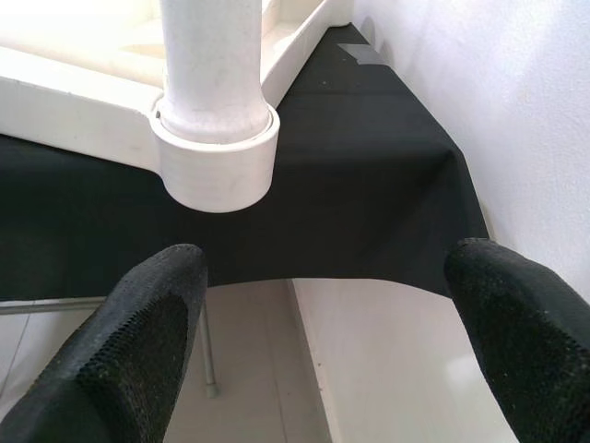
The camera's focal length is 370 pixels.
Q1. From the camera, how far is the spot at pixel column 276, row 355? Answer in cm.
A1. 89.5 centimetres

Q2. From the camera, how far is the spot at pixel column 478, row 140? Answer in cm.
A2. 30.8 centimetres

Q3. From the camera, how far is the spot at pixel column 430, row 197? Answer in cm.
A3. 29.4 centimetres

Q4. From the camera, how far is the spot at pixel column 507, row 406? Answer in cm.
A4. 7.4 centimetres

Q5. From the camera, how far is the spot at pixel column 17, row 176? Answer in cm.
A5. 22.6 centimetres

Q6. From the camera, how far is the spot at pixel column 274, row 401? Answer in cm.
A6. 82.7 centimetres

